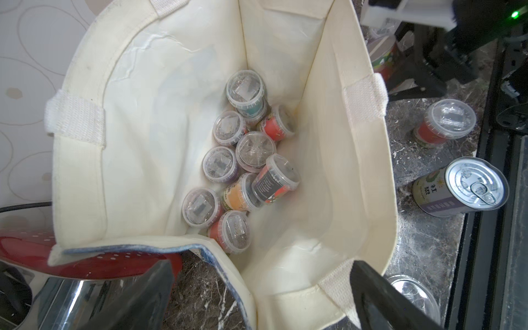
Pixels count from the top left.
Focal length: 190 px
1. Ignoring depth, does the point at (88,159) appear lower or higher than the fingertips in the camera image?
In the camera image, the point at (88,159) appears higher than the fingertips.
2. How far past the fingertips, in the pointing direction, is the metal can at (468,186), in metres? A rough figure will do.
Roughly 0.16 metres ahead of the tips.
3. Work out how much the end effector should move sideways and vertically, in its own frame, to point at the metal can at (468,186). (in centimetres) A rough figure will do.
It's 30 centimetres right and 6 centimetres down.
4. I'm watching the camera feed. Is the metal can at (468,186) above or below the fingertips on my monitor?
In the picture, the metal can at (468,186) is above the fingertips.
